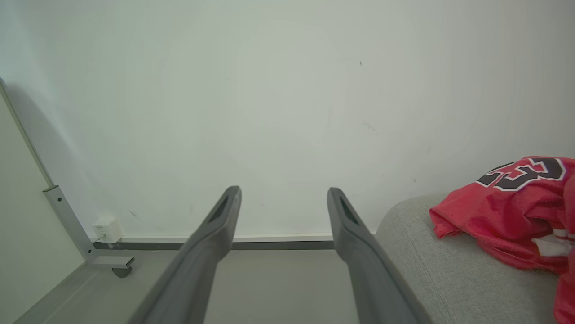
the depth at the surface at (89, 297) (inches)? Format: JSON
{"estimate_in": 29.3}
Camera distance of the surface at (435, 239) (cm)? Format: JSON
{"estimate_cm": 32.1}
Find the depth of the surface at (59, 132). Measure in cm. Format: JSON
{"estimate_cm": 76.6}
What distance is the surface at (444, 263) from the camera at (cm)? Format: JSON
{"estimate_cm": 28.5}
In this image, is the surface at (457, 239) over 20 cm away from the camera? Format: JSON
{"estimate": true}
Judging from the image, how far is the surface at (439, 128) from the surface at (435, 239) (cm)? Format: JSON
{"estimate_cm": 38.9}
